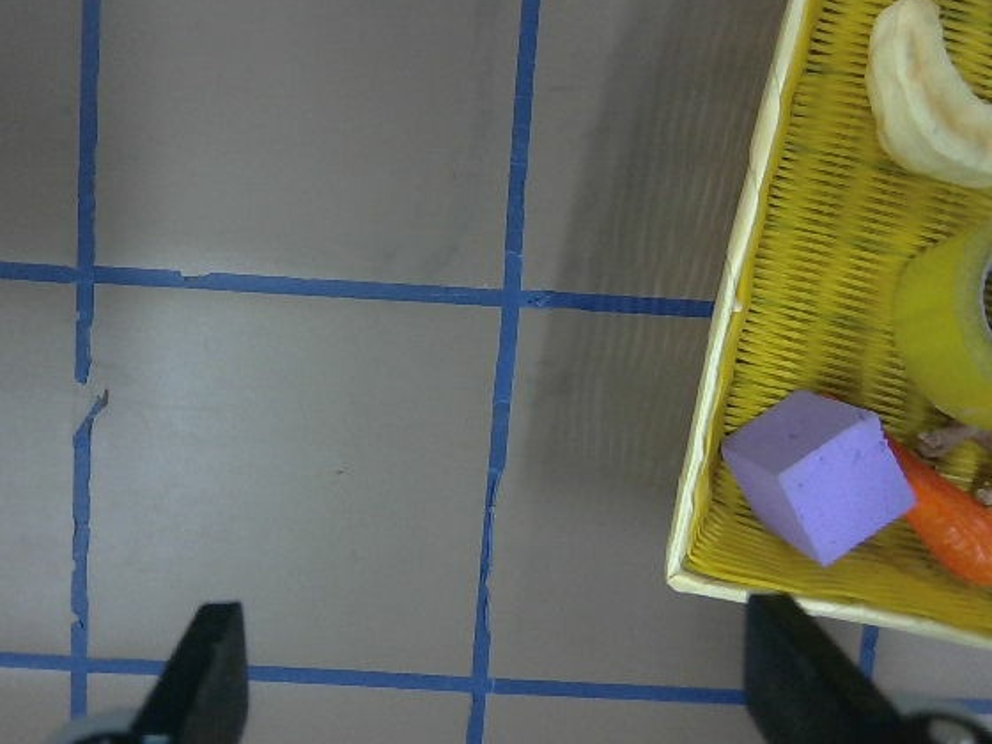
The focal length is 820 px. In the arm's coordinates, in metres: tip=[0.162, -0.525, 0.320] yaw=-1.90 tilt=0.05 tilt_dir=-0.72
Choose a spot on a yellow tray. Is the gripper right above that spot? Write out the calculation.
Yellow tray: pixel (833, 220)
Going straight down, the gripper lands at: (443, 389)
Gap right in the picture ≈ 0.223 m
Gap up in the picture ≈ 0.093 m
Picture right, in the arm's axes = (cos(yaw), sin(yaw)) = (cos(-1.90), sin(-1.90)) = (-0.323, -0.946)
Picture up, in the arm's axes = (-sin(yaw), cos(yaw)) = (0.946, -0.323)
Move = gap right × picture right + gap up × picture up = 0.223 × (-0.323, -0.946) + 0.093 × (0.946, -0.323) = (0.016, -0.241) m
New position = tip + move = (0.162, -0.525) + (0.016, -0.241) = (0.178, -0.766) m
Length of the move = √(0.016² + (-0.241)²) = 0.242 m
Lined up (within 0.02 m)? 0.242 ≥ 0.02, so no
